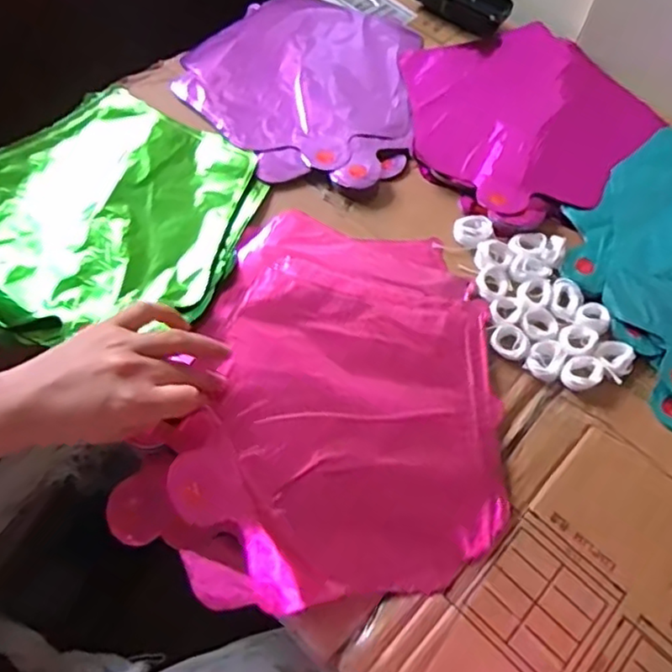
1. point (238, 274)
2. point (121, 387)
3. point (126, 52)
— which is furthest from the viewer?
point (126, 52)

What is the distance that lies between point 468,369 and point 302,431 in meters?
0.13

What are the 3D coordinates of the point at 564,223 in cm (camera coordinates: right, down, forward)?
(19.5, -9.7, 54.9)

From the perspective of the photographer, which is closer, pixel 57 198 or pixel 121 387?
pixel 121 387

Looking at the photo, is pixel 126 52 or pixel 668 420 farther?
pixel 126 52

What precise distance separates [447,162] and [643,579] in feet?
1.18

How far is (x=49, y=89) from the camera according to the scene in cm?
99.6

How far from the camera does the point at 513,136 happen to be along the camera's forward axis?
0.60 m

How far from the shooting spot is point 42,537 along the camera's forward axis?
0.92 meters

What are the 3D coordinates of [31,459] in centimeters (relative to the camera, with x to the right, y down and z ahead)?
(-43.5, 17.5, 93.5)

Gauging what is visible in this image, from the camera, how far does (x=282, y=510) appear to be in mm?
429

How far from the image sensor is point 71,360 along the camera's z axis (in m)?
0.40

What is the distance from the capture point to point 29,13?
0.89 meters

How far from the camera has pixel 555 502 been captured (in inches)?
17.71

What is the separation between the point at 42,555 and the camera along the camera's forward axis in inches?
36.29

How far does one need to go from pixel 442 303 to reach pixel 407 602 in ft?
0.70

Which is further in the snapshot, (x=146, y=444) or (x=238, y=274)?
(x=238, y=274)

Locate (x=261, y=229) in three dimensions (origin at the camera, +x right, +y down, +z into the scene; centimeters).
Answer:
(-6.3, -9.1, 54.1)

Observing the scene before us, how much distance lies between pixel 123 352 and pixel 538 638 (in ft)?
1.02

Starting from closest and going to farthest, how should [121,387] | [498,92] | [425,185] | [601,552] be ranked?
[121,387], [601,552], [425,185], [498,92]

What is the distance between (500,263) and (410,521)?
0.22 metres

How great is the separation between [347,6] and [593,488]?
1.803 feet

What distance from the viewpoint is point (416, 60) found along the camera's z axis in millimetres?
649
